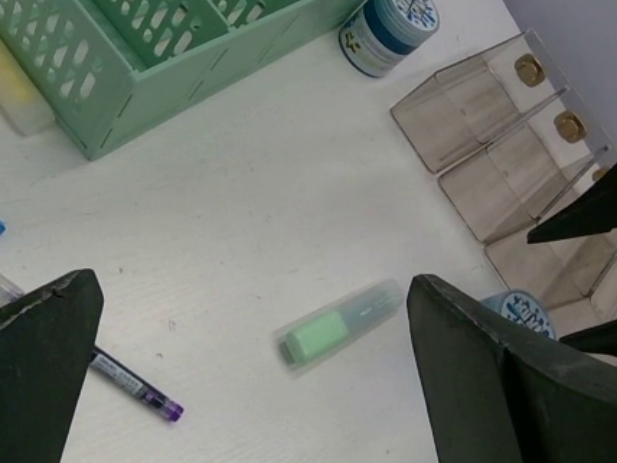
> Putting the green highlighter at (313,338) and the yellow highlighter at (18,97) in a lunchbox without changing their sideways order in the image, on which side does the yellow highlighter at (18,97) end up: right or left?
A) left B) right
A
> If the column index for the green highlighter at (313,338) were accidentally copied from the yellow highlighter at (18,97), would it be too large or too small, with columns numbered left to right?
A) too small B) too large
A
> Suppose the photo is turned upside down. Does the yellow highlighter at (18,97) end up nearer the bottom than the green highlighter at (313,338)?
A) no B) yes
B
